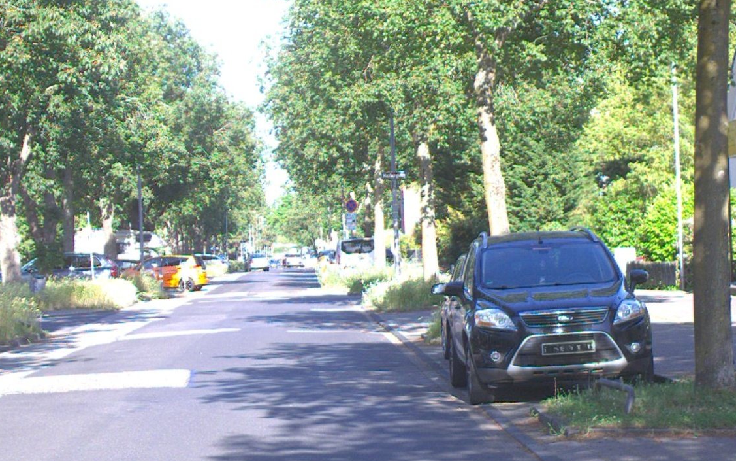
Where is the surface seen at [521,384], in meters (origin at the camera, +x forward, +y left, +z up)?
(21.76, -1.49, -1.49)

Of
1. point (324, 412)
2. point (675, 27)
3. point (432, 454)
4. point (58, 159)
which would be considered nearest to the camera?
point (432, 454)

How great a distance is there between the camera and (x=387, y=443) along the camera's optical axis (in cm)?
1765

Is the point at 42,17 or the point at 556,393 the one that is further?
the point at 42,17

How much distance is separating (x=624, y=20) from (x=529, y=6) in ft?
6.47

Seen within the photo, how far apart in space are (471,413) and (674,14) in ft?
51.7

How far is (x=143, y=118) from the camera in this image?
73.5 meters

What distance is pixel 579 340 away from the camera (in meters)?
21.4

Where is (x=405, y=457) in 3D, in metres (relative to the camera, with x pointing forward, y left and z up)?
(16.36, -0.28, -1.65)

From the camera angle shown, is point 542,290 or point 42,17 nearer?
point 542,290

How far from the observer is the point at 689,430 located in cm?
1673

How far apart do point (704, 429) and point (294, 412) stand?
486cm

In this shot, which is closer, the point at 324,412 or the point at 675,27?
the point at 324,412

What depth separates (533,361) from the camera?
21.5 m

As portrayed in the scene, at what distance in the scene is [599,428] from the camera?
56.7ft

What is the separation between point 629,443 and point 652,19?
18.4 m

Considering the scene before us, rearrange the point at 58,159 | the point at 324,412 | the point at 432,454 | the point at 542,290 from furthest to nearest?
the point at 58,159 > the point at 542,290 > the point at 324,412 > the point at 432,454

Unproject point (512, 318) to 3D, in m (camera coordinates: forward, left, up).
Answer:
(21.79, -1.41, -0.85)

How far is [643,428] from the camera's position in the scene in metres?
17.0

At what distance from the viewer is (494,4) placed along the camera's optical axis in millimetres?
33309

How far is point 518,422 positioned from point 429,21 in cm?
1529

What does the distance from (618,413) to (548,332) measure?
3.70 metres

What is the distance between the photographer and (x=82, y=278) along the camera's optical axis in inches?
2551
